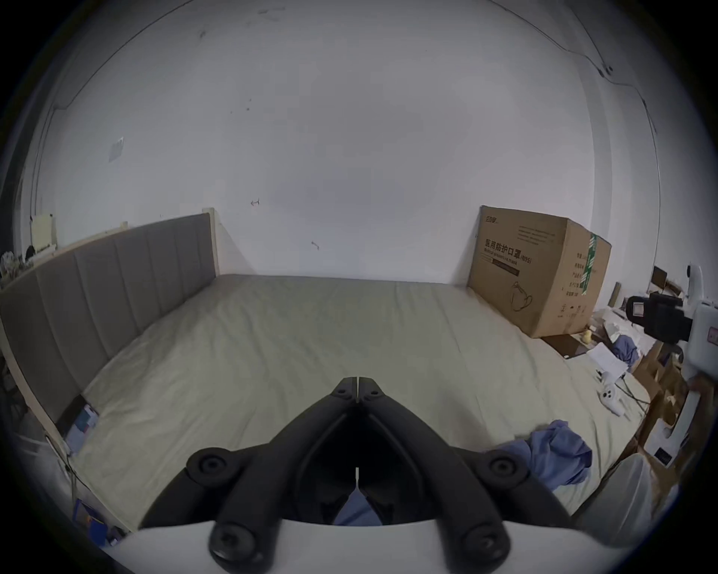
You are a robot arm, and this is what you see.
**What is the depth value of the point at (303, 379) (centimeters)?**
The point at (303, 379) sits about 45.3 centimeters away.

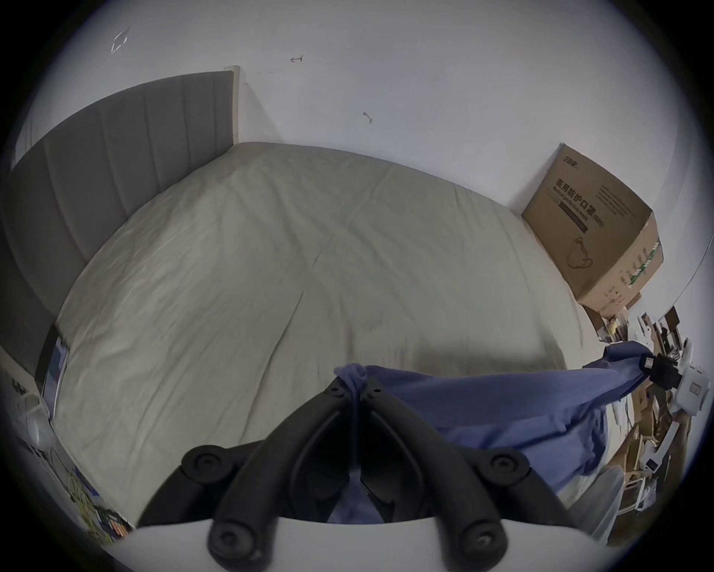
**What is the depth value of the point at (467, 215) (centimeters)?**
The point at (467, 215) sits about 61.1 centimeters away.

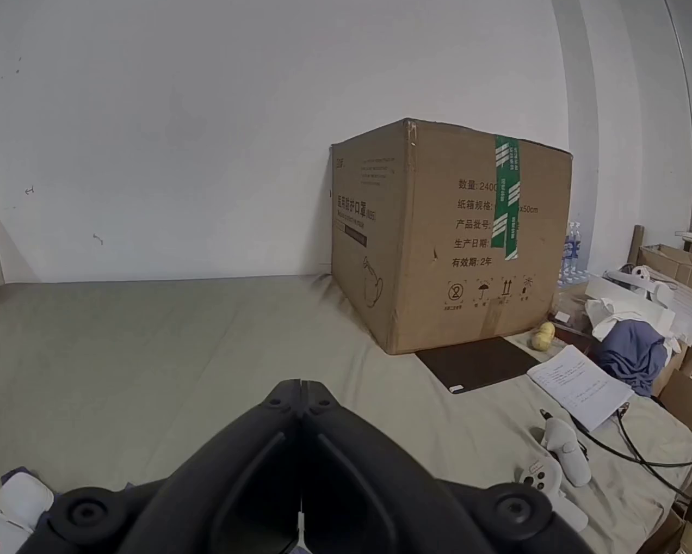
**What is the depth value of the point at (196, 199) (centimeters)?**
The point at (196, 199) sits about 100.7 centimeters away.

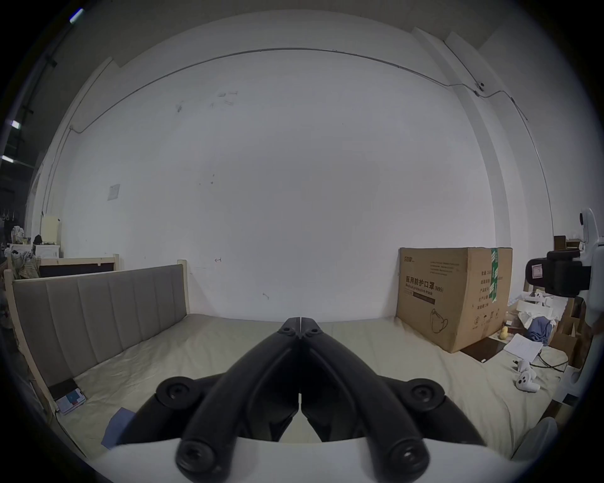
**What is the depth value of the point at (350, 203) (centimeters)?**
The point at (350, 203) sits about 116.0 centimeters away.

